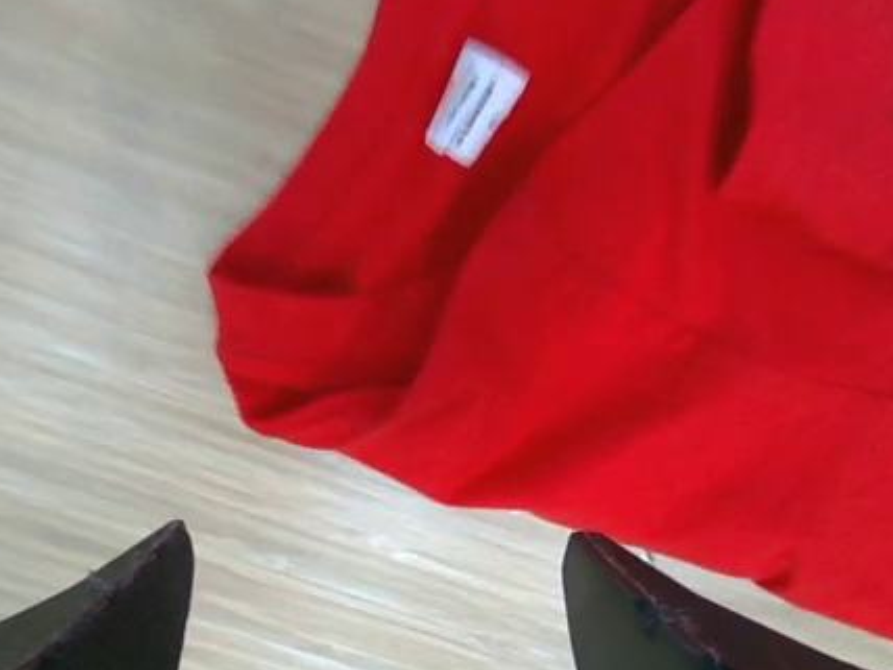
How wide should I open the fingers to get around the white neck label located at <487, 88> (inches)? I'd put it at 0.6 in.
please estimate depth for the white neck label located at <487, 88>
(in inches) 8.1 in or so.
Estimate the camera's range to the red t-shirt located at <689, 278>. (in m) Looks like 0.233 m.
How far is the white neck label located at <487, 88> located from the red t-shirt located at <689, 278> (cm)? Approximately 7.9 cm.
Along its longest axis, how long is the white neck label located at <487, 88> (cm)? Estimated 2.7 cm.
